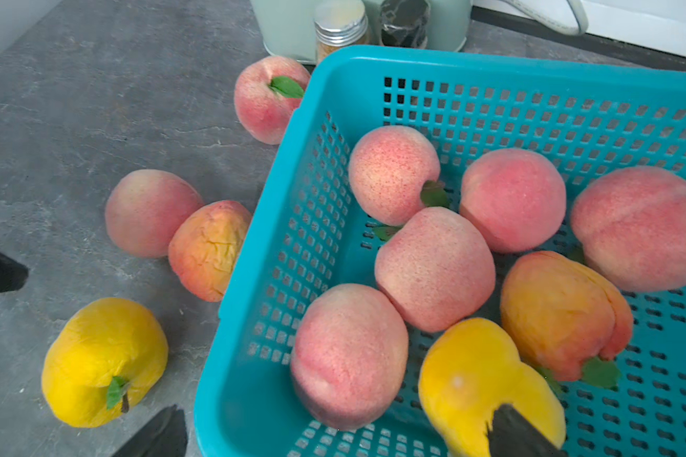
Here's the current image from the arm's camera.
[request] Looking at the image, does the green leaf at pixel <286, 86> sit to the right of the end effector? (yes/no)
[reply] No
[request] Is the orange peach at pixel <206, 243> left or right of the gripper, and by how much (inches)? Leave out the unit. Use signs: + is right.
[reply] -3.9
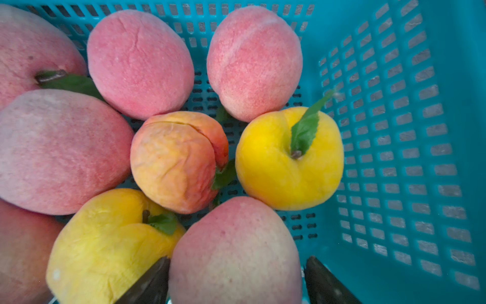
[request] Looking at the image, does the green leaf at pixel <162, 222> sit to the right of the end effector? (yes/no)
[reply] No
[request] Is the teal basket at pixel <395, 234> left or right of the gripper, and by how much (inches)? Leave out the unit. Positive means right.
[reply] 4.2
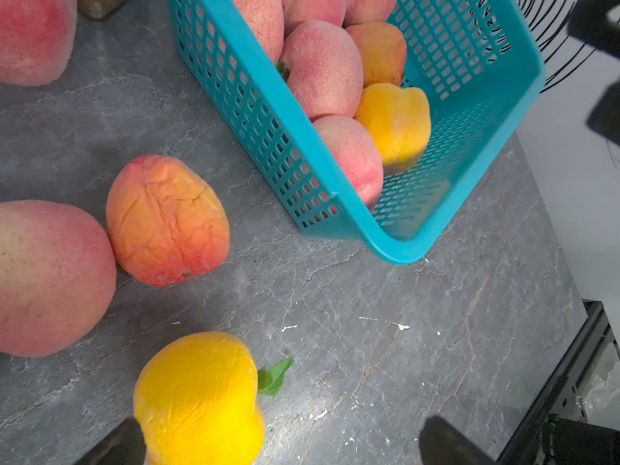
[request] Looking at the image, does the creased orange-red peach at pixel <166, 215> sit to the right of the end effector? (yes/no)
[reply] No
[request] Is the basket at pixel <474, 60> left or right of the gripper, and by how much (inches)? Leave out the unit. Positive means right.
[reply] 9.0
